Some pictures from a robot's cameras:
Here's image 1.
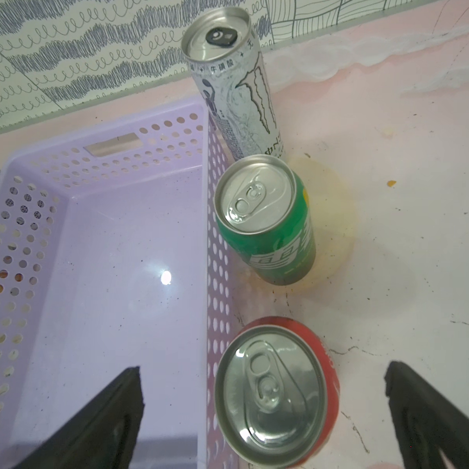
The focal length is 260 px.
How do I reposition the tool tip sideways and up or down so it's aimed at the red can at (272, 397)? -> 0.004 meters to the right; 0.032 meters down
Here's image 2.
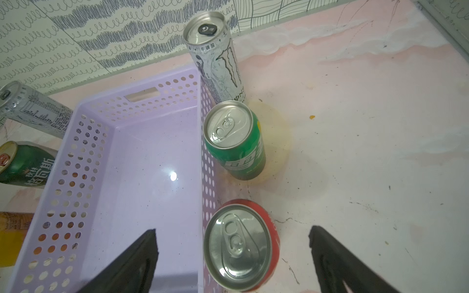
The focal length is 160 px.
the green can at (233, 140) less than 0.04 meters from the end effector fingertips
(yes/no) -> No
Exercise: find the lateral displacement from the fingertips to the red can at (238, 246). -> 0.004 meters to the right
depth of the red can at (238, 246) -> 0.126 meters
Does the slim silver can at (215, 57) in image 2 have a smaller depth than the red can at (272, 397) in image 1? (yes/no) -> No
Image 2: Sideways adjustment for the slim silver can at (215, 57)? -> 0.023 meters to the left
